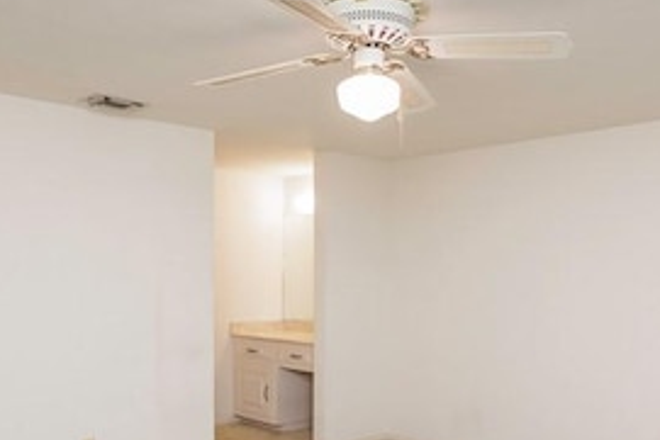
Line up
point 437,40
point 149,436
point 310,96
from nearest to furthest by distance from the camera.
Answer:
point 437,40
point 310,96
point 149,436

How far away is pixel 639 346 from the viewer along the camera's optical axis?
4251 millimetres

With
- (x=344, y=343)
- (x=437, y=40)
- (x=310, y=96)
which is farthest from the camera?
(x=344, y=343)

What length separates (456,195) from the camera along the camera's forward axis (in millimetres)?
5394

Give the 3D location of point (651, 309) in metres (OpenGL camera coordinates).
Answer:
(1.97, -0.55, -4.21)

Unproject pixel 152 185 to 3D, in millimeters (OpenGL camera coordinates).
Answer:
(-1076, 191, -4542)

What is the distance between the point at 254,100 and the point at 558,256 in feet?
7.43

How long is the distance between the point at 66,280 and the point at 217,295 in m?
2.28

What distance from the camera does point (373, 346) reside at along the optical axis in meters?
5.63

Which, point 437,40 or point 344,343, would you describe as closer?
point 437,40

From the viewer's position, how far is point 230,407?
636 centimetres

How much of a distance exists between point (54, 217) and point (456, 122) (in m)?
2.38

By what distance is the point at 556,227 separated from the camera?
4.74 metres

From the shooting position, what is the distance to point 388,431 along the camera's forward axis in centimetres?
568

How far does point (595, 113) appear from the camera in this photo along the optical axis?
408cm

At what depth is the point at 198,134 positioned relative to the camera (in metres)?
4.74

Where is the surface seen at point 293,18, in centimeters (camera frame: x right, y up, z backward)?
(-12, 70, -262)

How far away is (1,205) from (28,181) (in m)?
0.20

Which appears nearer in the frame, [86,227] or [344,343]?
[86,227]

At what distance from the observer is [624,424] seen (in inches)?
168

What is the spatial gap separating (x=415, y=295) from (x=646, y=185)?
203 centimetres

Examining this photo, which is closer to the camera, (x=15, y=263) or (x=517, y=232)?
(x=15, y=263)

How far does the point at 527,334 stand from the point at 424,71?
2354 millimetres
